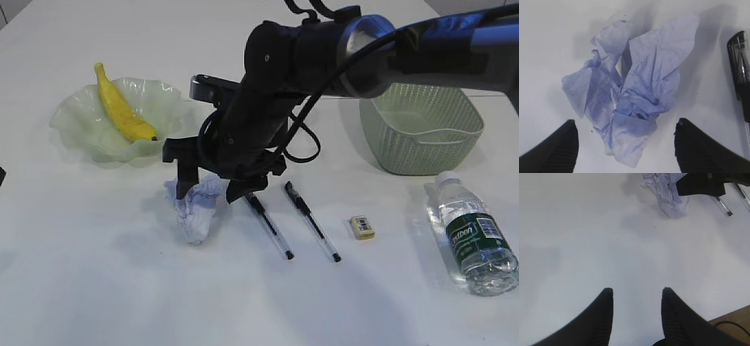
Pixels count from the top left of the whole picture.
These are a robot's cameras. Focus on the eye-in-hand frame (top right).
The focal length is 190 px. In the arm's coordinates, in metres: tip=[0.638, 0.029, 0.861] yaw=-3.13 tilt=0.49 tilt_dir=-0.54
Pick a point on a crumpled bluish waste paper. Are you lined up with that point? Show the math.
Crumpled bluish waste paper: pixel (630, 96)
Spot straight below the gripper: (632, 117)
Gap right in the image ≈ -0.004 m
Gap up in the image ≈ 0.014 m
Image right, in the arm's axes = (cos(yaw), sin(yaw)) = (cos(-3.13), sin(-3.13)) = (-1.000, -0.012)
Image up, in the arm's axes = (-sin(yaw), cos(yaw)) = (0.012, -1.000)
Move = gap right × image right + gap up × image up = -0.004 × (-1.000, -0.012) + 0.014 × (0.012, -1.000) = (0.004, -0.014) m
Goal = tip + move = (0.638, 0.029) + (0.004, -0.014) = (0.642, 0.015) m
Length of the move = √(0.004² + (-0.014)²) = 0.015 m
Lined up (within 0.02 m)? 0.015 < 0.02, so yes
